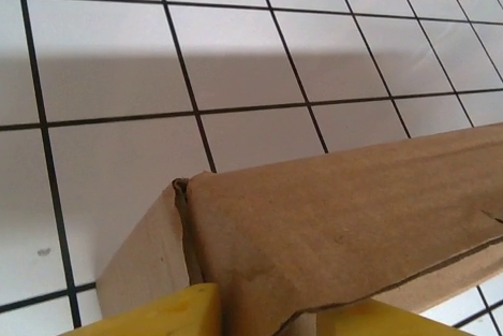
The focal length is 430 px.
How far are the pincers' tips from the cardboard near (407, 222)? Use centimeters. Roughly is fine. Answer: 4
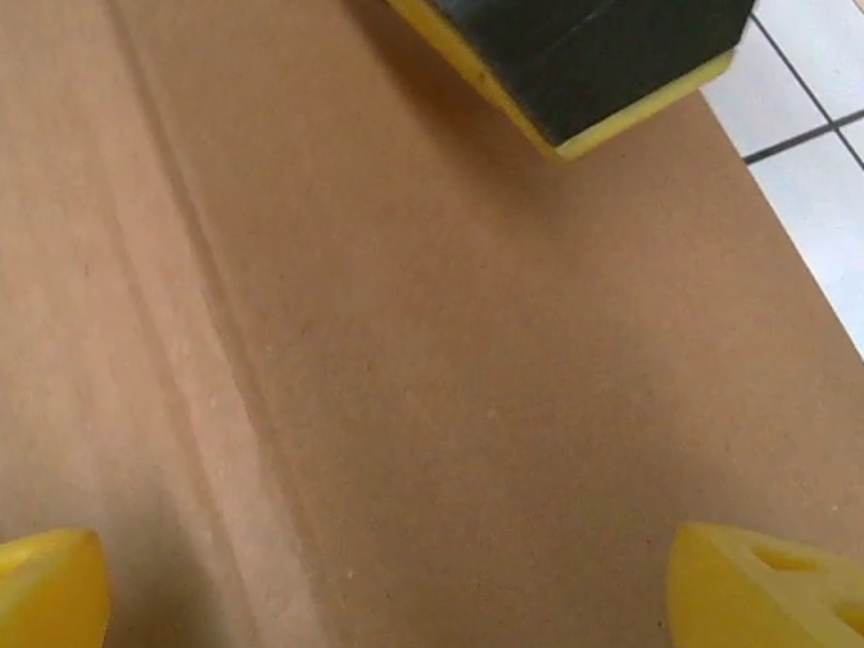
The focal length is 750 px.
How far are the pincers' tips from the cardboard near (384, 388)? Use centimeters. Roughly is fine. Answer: 5
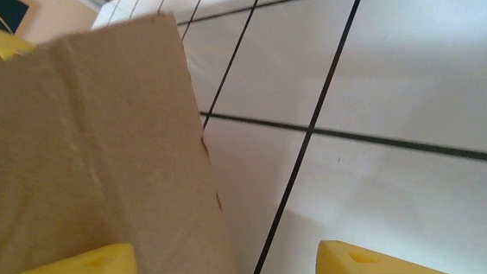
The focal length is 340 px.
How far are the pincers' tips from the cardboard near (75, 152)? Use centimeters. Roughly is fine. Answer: 5
